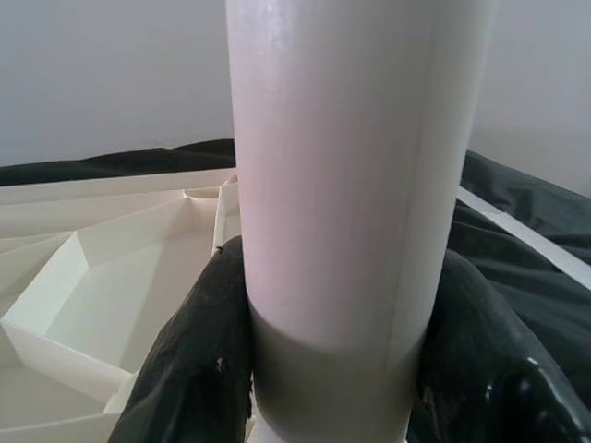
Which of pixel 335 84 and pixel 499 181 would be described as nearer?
pixel 335 84

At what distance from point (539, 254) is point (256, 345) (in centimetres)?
30.0

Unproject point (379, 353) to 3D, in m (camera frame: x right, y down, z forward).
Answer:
(0.014, 0.023, 0.062)

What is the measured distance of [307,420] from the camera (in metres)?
0.07

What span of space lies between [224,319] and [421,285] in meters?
0.03

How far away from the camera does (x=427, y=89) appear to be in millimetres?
51

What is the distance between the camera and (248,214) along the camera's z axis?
6.2cm

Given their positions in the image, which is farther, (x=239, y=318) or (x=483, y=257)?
(x=483, y=257)

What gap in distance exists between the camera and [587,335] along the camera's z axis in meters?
0.22

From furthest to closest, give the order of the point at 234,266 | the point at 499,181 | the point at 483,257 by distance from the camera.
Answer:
the point at 499,181
the point at 483,257
the point at 234,266

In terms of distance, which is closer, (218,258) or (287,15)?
(287,15)

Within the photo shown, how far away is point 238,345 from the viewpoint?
63 millimetres

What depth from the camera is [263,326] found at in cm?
6.6

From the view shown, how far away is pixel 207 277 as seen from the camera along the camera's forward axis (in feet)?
0.23

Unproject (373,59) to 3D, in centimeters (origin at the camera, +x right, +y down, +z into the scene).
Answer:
(1.0, -2.1, 4.9)

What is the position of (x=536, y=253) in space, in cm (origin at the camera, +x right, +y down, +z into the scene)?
(19.2, 2.8, 29.5)

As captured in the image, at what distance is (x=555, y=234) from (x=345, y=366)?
33.6 cm

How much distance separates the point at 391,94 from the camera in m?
0.05

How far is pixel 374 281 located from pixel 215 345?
0.03 metres

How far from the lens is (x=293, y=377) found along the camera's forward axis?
0.218 ft

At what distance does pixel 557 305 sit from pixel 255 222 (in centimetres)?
26.2

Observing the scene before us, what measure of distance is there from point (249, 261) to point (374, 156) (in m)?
0.03

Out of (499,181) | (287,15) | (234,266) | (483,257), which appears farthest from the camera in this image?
(499,181)
